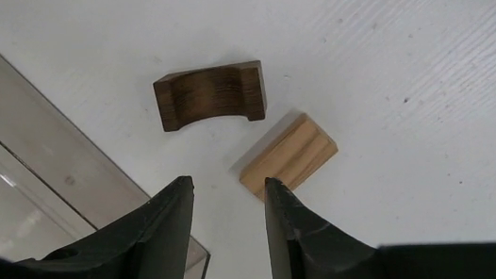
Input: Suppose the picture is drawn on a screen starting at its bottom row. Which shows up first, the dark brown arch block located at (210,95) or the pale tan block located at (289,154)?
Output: the pale tan block
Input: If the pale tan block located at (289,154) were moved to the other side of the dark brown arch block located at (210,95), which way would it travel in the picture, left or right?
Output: left
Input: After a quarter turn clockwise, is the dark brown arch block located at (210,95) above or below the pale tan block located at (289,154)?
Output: above
